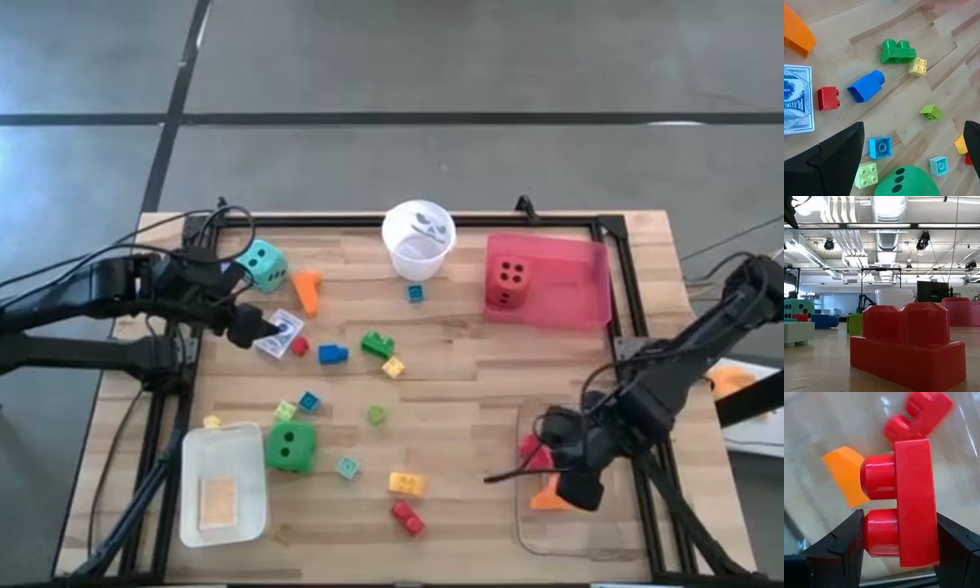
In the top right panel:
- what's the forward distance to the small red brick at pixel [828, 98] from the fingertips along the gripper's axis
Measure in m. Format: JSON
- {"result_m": 0.140}
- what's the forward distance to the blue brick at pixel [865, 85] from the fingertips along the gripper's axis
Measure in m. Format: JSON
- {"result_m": 0.177}
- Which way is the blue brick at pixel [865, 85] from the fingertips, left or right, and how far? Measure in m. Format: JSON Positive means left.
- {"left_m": 0.064}
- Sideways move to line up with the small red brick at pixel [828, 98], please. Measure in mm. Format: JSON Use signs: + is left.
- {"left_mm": 110}
